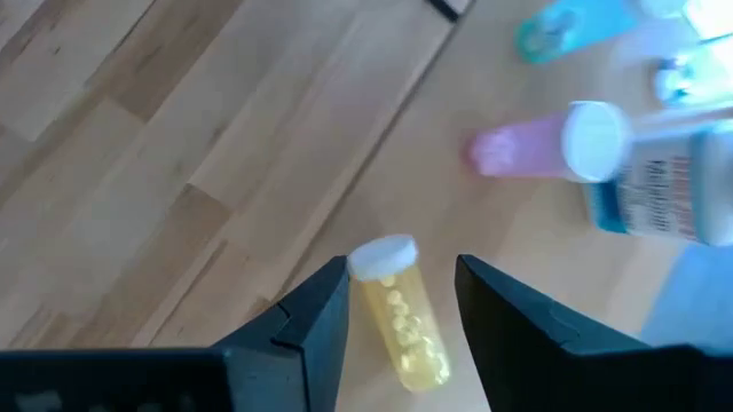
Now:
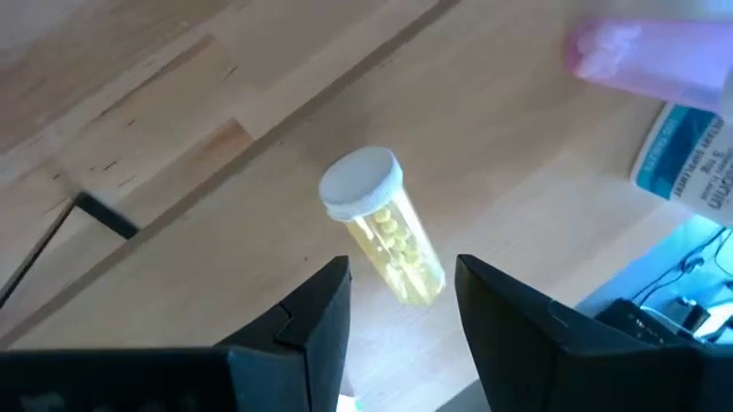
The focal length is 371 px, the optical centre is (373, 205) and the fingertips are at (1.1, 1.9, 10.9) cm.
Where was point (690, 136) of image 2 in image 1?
[609, 181]
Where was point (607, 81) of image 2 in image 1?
[509, 173]
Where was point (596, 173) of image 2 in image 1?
[556, 234]
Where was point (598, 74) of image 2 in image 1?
[500, 169]
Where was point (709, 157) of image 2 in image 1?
[633, 191]
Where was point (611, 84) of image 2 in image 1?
[513, 174]
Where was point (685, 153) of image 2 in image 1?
[614, 194]
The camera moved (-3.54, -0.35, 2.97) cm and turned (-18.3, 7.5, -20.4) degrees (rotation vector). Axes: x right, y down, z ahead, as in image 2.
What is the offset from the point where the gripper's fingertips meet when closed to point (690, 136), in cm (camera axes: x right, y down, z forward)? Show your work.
Match in image 1: (609, 181)
Lens distortion: small
With the camera's turn undone = (609, 181) rotated by (18.3, -7.5, 20.4) degrees = (568, 140)
Parallax in x = 568 - 690 = -122 px
Pixels from centre = 568 - 373 = 195 px
Depth = (focal length × move right - pixels from centre × move ahead) / parallax = (371 × (-3.54) - 195 × 2.97) / (-122) = (-1313.34 - 579.15) / (-122) = -1892.49 / (-122) = 15.5 cm
Right of the camera ≈ 13.4 cm
Down from the camera ≈ -2.9 cm
Offset = (right, down, depth) - fingertips = (13.4, -2.9, 15.5) - (1.1, 1.9, 10.9) = (12.3, -4.8, 4.6) cm
Between the fingers? no
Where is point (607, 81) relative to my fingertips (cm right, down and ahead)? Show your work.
Match in image 1: (509, 173)
Lens distortion: small
With the camera's turn undone = (509, 173) rotated by (18.3, -7.5, 20.4) degrees = (487, 96)
Parallax in x = 487 - 607 = -120 px
Pixels from centre = 487 - 373 = 114 px
Depth = (focal length × move right - pixels from centre × move ahead) / parallax = (371 × (-3.54) - 114 × 2.97) / (-120) = (-1313.34 - 338.58) / (-120) = -1651.92 / (-120) = 13.8 cm
Right of the camera = (x - centre x) × depth / focal length = (607 - 373) × 13.8 / 371 = 8.7 cm
Down from the camera = (y - centre y) × depth / focal length = (81 - 205) × 13.8 / 371 = -4.6 cm
Offset = (right, down, depth) - fingertips = (8.7, -4.6, 13.8) - (1.1, 1.9, 10.9) = (7.6, -6.5, 2.9) cm
Between the fingers? no
